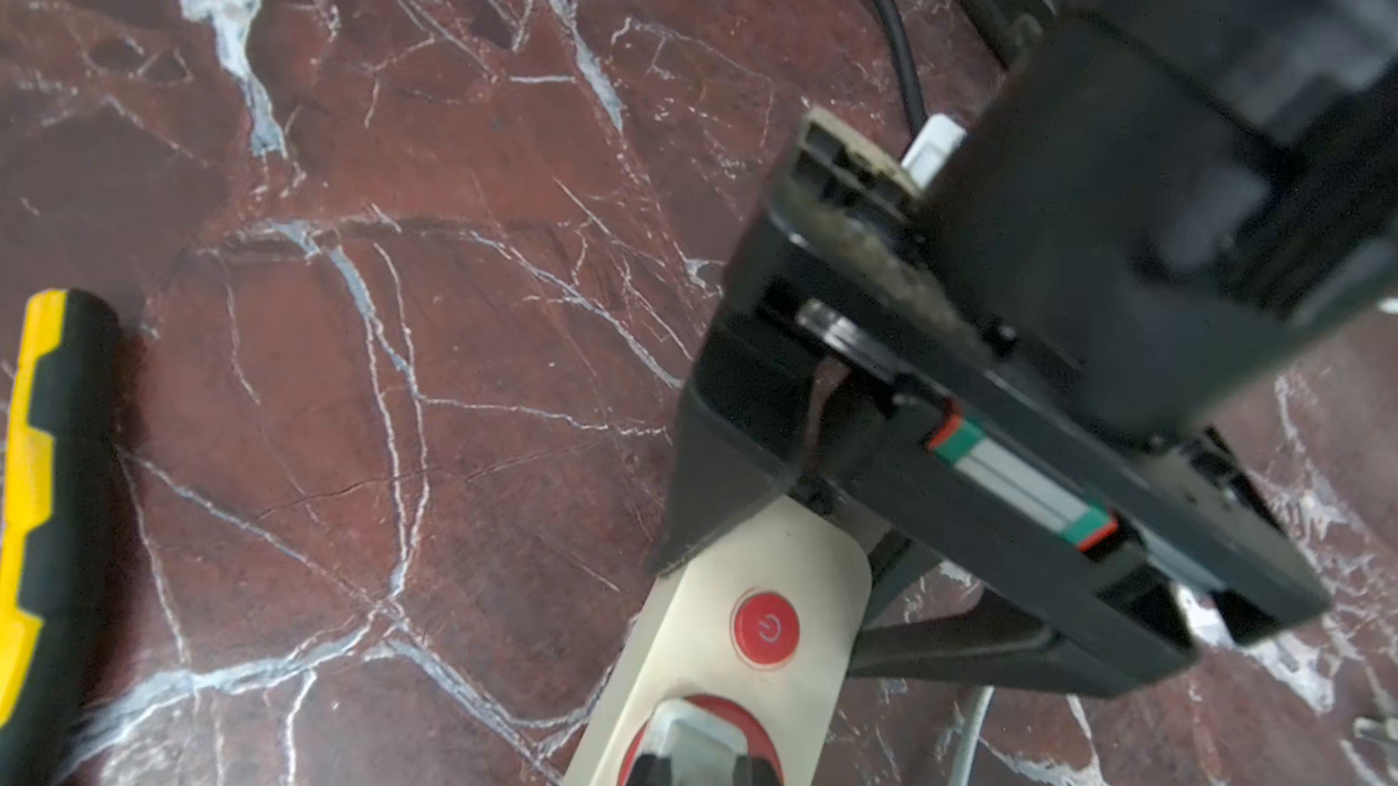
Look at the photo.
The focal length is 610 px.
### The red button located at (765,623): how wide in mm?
16 mm

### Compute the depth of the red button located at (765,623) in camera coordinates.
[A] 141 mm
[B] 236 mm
[A]

